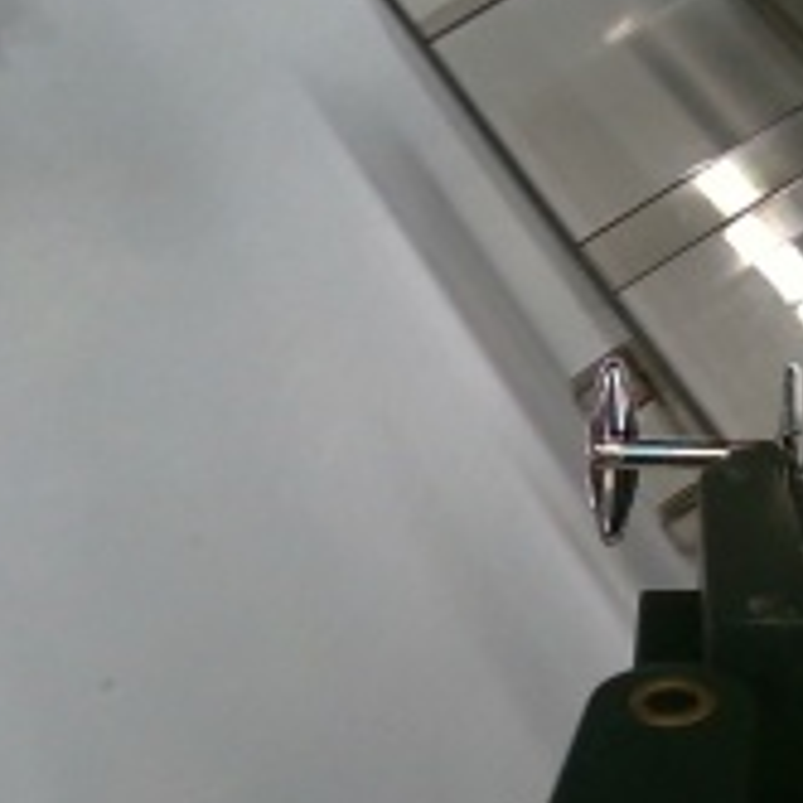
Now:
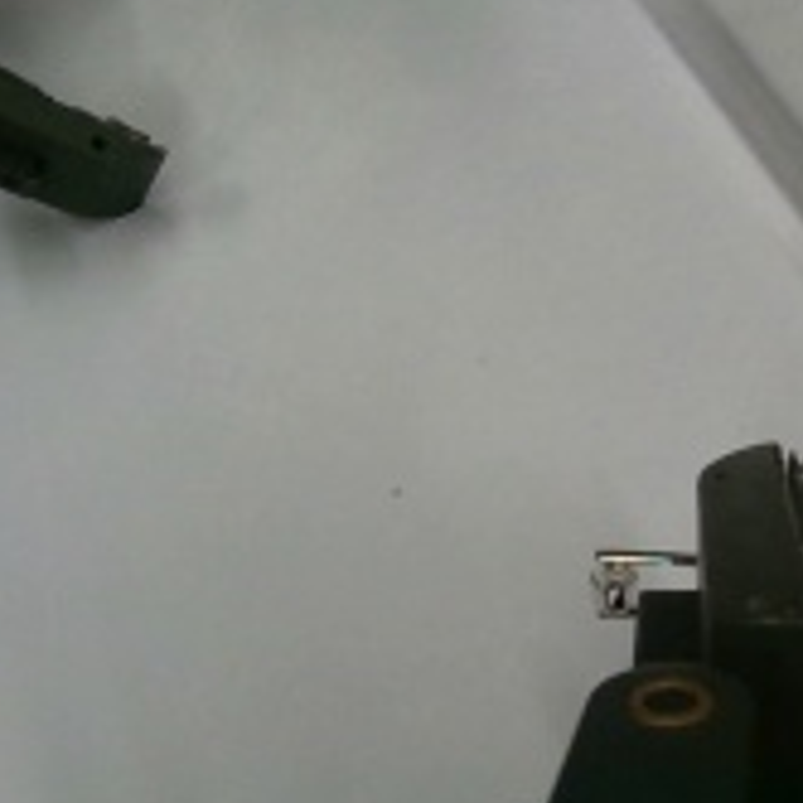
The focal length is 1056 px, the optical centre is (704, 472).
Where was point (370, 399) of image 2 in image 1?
[76, 590]
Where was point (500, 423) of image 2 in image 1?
[206, 610]
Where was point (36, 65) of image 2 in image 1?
out of view
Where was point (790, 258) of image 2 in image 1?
[492, 425]
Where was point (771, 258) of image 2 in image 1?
[474, 426]
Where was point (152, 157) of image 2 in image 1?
out of view
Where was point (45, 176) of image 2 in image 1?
out of view
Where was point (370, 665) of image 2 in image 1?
out of view
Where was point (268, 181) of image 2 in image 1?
out of view
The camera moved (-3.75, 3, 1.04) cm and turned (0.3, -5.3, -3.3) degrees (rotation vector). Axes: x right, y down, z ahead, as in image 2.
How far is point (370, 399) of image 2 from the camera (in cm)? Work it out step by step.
Match in image 1: (76, 590)
Lens distortion: small
With the camera's turn undone = (76, 590) rotated by (-0.3, 5.3, 3.3) degrees = (196, 558)
Shift in x = 196 - 370 = -174 px
Pixels from centre = 196 - 704 = -508 px
Depth = (focal length * move right - pixels from centre * move ahead) / shift = (1056 * (-3.75) - (-508) * 1.04) / (-174) = (-3960 - (-528.32)) / (-174) = -3431.68 / (-174) = 19.7 cm
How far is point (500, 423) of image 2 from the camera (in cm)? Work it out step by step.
Match in image 1: (206, 610)
Lens distortion: small
With the camera's turn undone = (206, 610) rotated by (-0.3, 5.3, 3.3) degrees = (314, 585)
Shift in x = 314 - 500 = -186 px
Pixels from centre = 314 - 704 = -390 px
Depth = (focal length * move right - pixels from centre * move ahead) / shift = (1056 * (-3.75) - (-390) * 1.04) / (-186) = (-3960 - (-405.6)) / (-186) = -3554.4 / (-186) = 19.1 cm
